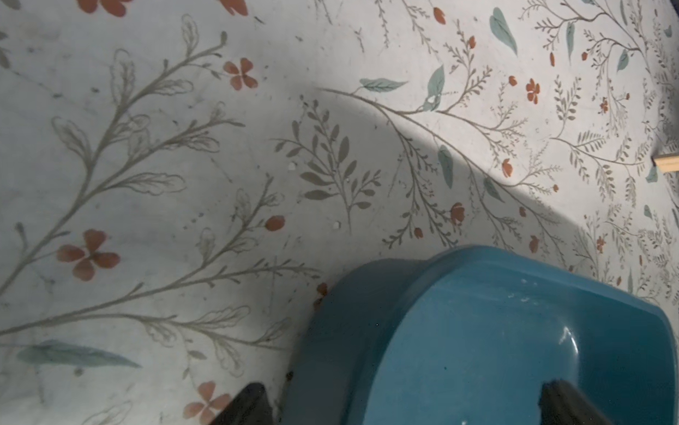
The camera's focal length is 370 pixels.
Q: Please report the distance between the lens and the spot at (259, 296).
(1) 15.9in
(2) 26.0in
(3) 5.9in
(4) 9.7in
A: 3
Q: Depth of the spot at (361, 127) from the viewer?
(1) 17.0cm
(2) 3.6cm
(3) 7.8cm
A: 1
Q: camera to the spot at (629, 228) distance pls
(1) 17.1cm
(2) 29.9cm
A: 2
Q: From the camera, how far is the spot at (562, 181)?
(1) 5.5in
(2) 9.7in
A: 2
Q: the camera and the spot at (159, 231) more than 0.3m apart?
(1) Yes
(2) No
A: 2
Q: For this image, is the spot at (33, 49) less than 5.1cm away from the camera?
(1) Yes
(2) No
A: 2
